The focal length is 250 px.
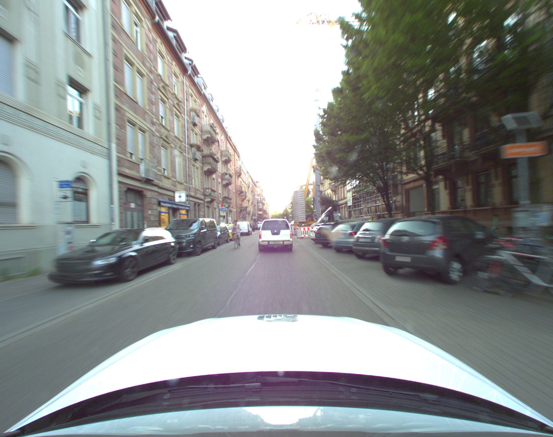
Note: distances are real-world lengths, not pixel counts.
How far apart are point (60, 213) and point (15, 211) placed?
127 cm

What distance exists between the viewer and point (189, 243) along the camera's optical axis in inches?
449

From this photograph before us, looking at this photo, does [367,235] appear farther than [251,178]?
No

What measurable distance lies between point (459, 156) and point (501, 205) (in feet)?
17.3

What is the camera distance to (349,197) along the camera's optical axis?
37.7 m

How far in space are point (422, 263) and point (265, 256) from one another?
22.1ft

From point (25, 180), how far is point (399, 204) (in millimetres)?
25935

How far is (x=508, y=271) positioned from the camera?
4.54m

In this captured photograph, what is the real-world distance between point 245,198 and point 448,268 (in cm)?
5135

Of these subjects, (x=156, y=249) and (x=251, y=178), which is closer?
(x=156, y=249)

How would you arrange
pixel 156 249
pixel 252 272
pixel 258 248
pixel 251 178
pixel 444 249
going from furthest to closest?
pixel 251 178, pixel 258 248, pixel 156 249, pixel 252 272, pixel 444 249

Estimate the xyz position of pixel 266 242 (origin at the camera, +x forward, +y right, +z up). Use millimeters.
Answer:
(12461, -521, -1179)

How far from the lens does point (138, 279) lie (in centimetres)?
680

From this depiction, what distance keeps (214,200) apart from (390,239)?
83.2 ft

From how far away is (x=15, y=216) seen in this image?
7.68 metres

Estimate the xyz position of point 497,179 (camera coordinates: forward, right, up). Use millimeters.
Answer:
(13415, 11867, 2045)

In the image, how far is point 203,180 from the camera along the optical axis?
27.0 metres

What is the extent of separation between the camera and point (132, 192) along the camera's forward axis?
1463 centimetres

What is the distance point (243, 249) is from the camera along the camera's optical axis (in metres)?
14.4

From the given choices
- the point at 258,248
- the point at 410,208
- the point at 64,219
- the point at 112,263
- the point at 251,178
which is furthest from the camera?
the point at 251,178

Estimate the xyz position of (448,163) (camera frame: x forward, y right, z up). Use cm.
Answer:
(1578, 1090, 340)

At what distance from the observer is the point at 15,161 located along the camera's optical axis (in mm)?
7590
